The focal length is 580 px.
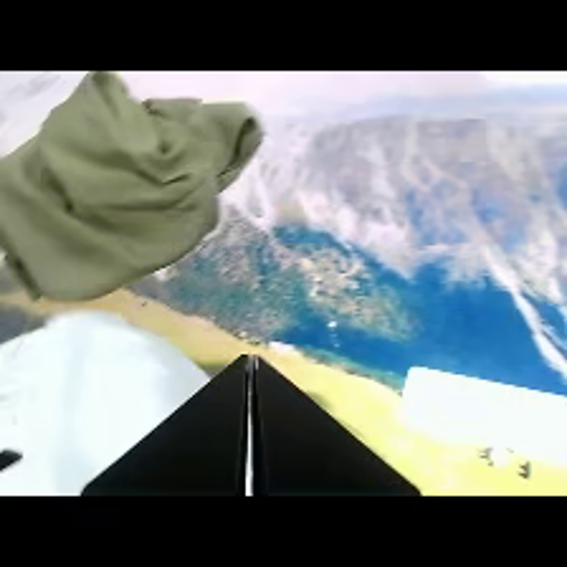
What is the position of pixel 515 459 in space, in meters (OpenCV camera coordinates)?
(0.216, 0.118, 0.468)

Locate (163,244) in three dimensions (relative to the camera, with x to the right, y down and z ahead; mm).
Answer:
(-94, -78, 654)

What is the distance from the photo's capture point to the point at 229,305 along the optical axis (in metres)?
0.63

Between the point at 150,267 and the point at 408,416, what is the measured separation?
321 mm

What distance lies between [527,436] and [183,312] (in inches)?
13.87

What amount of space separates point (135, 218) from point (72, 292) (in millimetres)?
106

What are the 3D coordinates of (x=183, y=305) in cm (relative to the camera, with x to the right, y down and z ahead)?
(-6.9, -0.9, 63.8)

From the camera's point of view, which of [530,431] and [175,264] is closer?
[530,431]

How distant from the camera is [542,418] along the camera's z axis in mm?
482

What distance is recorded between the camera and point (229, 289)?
0.64 meters

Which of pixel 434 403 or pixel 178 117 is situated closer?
pixel 434 403

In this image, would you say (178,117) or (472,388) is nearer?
(472,388)

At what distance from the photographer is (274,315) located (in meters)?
0.61

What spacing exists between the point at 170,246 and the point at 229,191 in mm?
114

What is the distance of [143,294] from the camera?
0.65 metres

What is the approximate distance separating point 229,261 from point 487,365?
0.29 metres

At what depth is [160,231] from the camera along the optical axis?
2.138ft

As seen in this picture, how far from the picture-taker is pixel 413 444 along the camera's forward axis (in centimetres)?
49.6

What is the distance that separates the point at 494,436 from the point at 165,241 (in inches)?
15.34

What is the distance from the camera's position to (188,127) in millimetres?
693

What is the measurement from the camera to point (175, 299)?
64.2 centimetres
